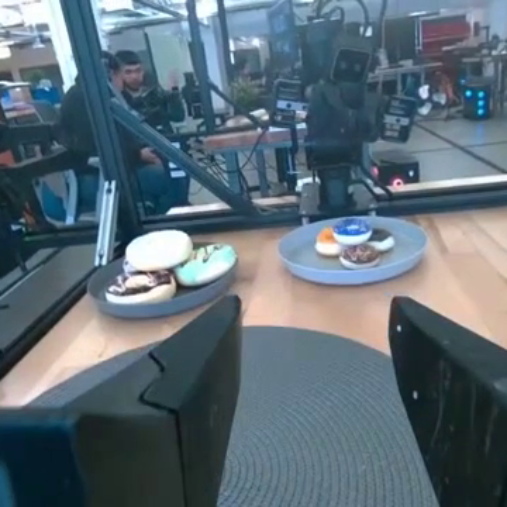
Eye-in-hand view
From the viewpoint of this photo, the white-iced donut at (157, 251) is 57 cm away.
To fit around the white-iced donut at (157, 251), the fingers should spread 8 cm.
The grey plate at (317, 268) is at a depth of 57 cm.
